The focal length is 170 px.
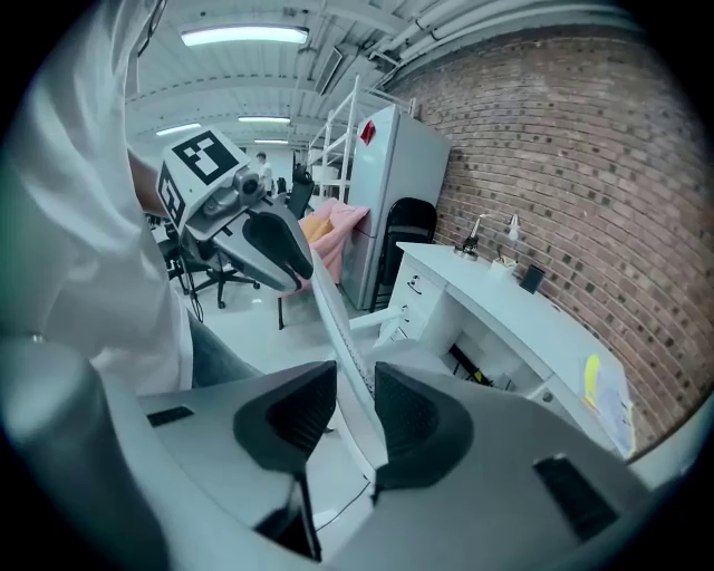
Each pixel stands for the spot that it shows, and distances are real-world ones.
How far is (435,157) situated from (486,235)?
0.647 m

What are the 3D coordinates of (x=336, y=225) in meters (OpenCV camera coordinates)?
(-0.147, -0.394, 1.186)

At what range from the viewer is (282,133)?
3840mm

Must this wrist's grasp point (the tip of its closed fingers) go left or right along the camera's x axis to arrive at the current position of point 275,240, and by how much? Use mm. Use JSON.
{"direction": "left", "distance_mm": 98}

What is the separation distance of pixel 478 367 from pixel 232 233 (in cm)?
140.3

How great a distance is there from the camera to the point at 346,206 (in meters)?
1.272

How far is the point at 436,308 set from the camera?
73.7 centimetres

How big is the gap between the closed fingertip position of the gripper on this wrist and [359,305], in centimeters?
135.0

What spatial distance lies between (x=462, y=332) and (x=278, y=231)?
4.204 ft

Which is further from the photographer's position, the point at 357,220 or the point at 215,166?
the point at 357,220

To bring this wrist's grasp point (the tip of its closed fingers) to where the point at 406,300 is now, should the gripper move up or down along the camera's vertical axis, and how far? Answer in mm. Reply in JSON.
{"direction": "down", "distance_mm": 62}

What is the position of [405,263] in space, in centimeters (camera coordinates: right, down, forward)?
(26.9, -9.0, 90.4)

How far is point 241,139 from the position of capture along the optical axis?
3.574 meters

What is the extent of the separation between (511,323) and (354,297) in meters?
1.193

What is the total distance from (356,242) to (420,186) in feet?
2.052

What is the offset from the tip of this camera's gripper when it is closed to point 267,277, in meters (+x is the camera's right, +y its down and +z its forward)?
(-0.082, -0.056, 0.050)

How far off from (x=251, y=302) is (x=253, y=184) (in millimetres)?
1493

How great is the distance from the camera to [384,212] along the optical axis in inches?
41.69

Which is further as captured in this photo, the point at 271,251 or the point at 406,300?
the point at 406,300

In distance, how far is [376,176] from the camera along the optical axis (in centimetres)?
98.3

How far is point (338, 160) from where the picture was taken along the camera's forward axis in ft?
7.202

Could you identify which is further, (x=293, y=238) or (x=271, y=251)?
(x=271, y=251)

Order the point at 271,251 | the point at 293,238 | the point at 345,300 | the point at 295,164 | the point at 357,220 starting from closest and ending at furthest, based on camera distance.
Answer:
the point at 293,238 → the point at 271,251 → the point at 357,220 → the point at 345,300 → the point at 295,164

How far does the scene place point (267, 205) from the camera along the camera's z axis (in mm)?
180

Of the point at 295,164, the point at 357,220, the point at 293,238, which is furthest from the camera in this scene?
the point at 295,164

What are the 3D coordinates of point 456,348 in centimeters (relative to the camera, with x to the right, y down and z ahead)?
(75.6, 51.8, 111.2)

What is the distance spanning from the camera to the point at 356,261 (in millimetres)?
1356
